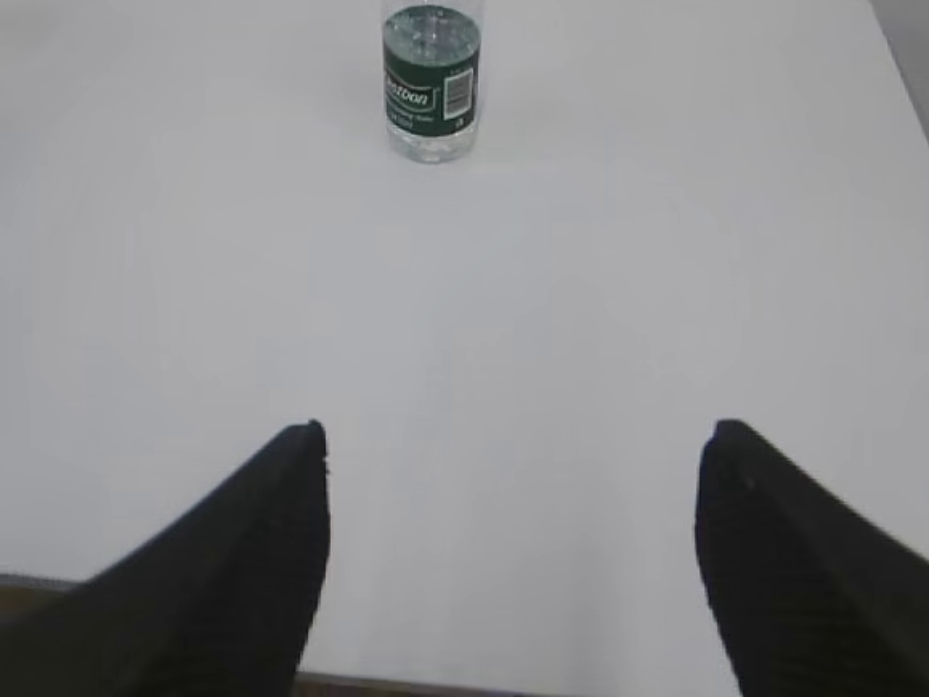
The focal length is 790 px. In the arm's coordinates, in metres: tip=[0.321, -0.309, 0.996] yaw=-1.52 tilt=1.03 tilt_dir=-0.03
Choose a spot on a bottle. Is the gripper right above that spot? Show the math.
Bottle: pixel (434, 5)
Spot straight below the gripper: (422, 681)
Gap right in the picture ≈ -0.014 m
Gap up in the picture ≈ 0.321 m
Picture right, in the arm's axes = (cos(yaw), sin(yaw)) = (cos(-1.52), sin(-1.52)) = (0.051, -0.999)
Picture up, in the arm's axes = (-sin(yaw), cos(yaw)) = (0.999, 0.051)
Move = gap right × picture right + gap up × picture up = -0.014 × (0.051, -0.999) + 0.321 × (0.999, 0.051) = (0.320, 0.030) m
Target = tip + move = (0.321, -0.309) + (0.320, 0.030) = (0.641, -0.279) m
Length of the move = √(0.320² + 0.030²) = 0.321 m
Lined up (within 0.02 m)? 0.321 ≥ 0.02, so no
